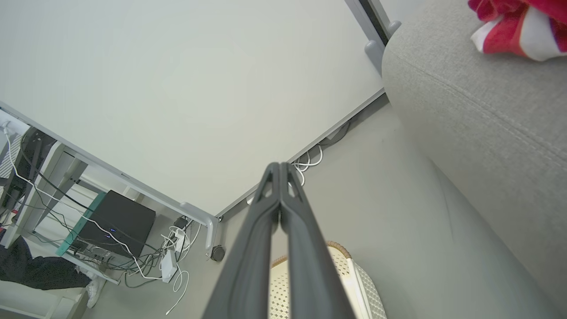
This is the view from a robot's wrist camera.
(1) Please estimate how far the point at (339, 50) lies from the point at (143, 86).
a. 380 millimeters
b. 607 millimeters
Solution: b.
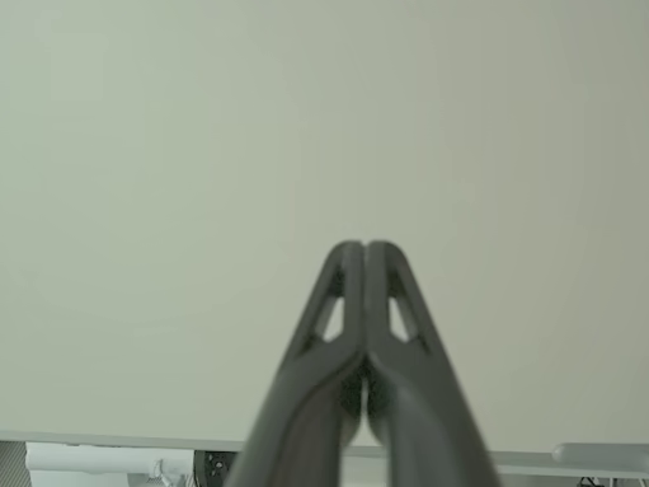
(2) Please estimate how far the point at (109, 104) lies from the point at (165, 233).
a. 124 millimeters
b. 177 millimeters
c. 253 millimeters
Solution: b.
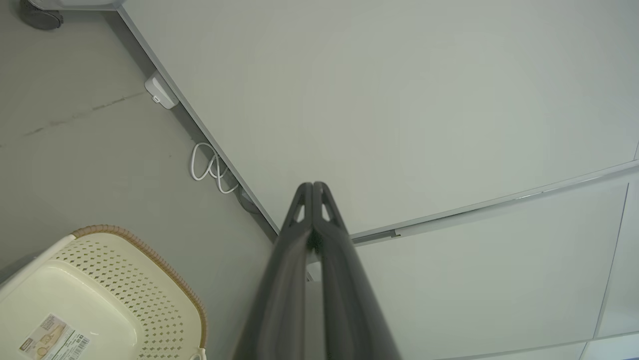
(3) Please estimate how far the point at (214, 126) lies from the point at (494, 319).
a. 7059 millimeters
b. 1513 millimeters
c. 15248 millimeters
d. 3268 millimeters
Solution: b.
